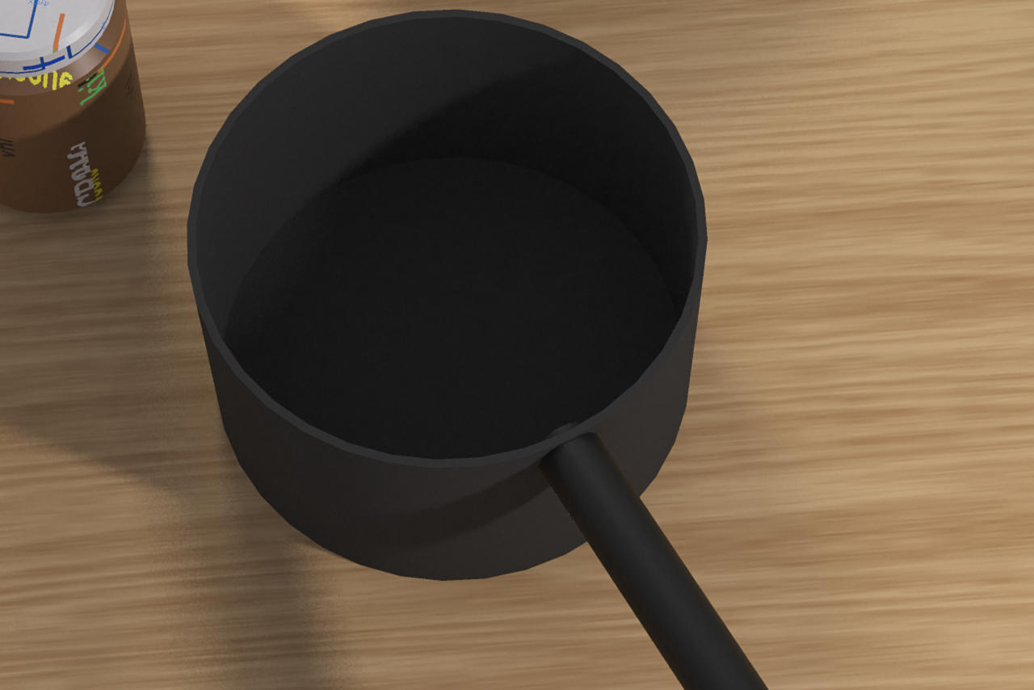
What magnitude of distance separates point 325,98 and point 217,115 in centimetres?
8.2

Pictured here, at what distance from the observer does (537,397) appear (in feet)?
4.653

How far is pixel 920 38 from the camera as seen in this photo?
58.55 inches

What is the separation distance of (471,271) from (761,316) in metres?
0.102

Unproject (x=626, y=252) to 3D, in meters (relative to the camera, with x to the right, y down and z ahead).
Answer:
(0.038, -0.032, 1.444)

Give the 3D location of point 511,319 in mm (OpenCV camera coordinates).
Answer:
(-2, -9, 1432)

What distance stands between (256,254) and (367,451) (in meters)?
0.155

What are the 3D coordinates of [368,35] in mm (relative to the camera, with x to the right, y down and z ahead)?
(-50, -104, 1383)

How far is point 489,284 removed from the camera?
1.438 metres

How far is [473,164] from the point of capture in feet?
4.790

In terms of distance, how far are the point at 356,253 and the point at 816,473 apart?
0.588 ft

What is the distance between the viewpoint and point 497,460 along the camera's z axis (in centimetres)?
130.7

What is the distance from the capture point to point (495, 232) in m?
1.448

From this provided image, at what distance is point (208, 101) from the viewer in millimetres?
1477

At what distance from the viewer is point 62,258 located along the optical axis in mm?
1449

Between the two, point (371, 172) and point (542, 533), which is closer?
point (542, 533)

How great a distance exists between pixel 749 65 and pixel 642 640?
0.227 metres

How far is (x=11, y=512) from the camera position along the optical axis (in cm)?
140.4

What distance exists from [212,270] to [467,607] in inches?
5.60
